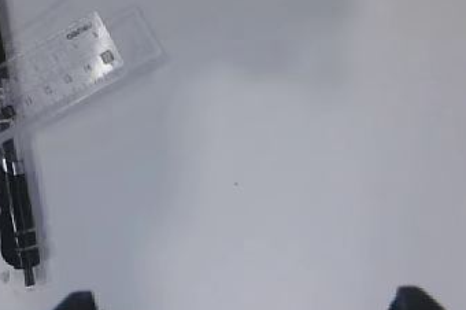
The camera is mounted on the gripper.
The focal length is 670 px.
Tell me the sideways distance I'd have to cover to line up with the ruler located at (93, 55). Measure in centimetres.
Estimate: 5.9 cm to the left.
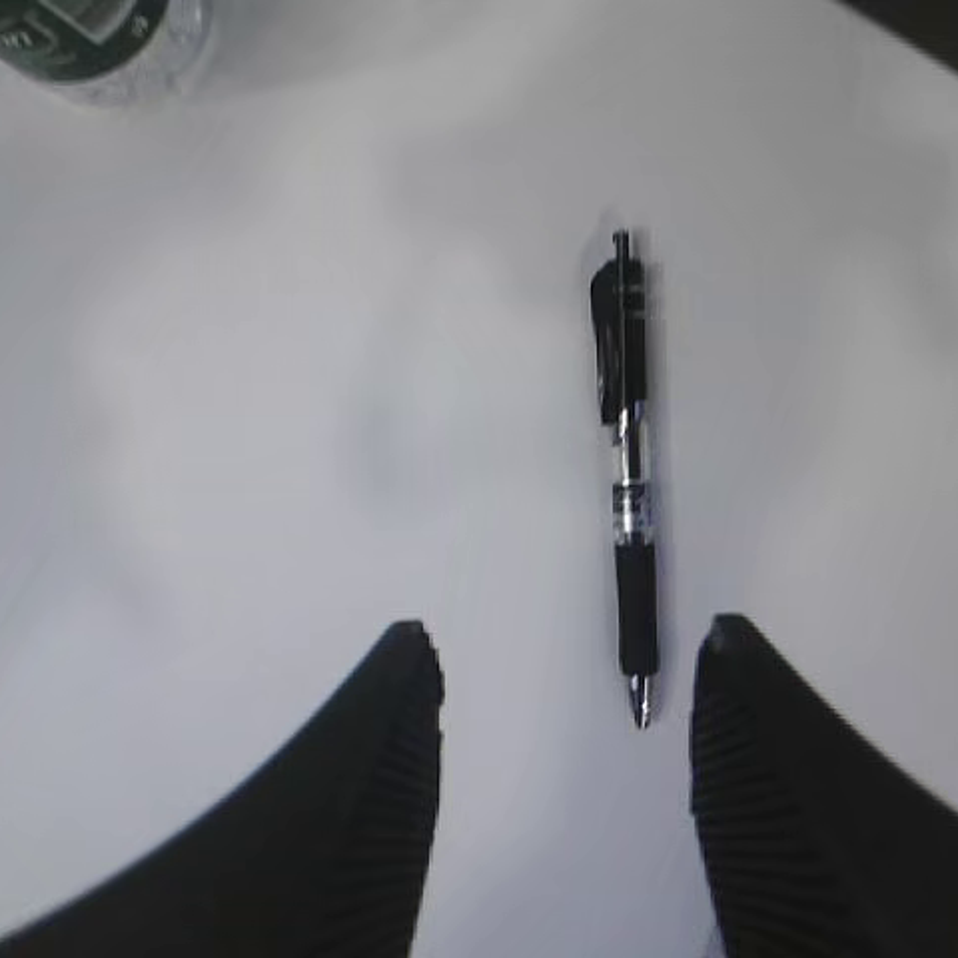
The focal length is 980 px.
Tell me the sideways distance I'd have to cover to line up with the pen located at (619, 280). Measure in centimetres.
Estimate: 2.1 cm to the right.
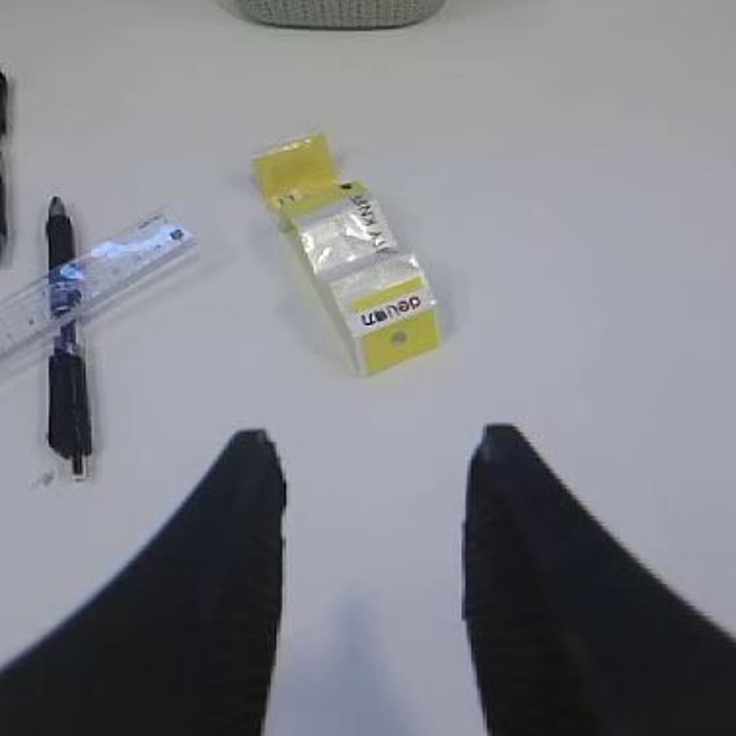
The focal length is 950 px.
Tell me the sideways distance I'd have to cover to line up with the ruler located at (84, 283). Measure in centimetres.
Estimate: 11.6 cm to the left.
